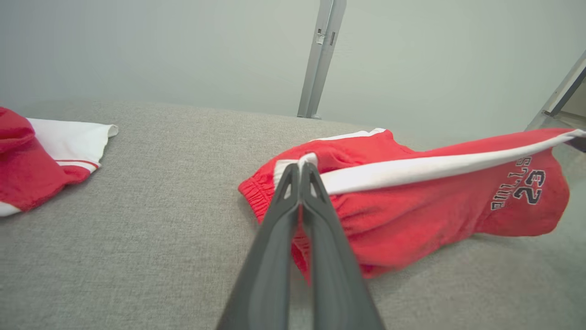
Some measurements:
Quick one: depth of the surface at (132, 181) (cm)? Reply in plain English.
About 22.1 cm.
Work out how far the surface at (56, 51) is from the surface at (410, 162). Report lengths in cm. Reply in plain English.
I'd say 87.1 cm.
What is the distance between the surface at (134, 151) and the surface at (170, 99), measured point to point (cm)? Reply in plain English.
About 48.1 cm.
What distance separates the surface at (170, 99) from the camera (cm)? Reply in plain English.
Its depth is about 66.9 cm.
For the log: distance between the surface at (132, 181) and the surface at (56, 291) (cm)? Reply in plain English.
approx 10.6 cm
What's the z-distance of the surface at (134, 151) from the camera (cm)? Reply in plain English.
25.8 cm or so.
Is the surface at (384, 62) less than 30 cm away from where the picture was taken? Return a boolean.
False
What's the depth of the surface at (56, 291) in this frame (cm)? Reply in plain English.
Somewhere near 13.7 cm.
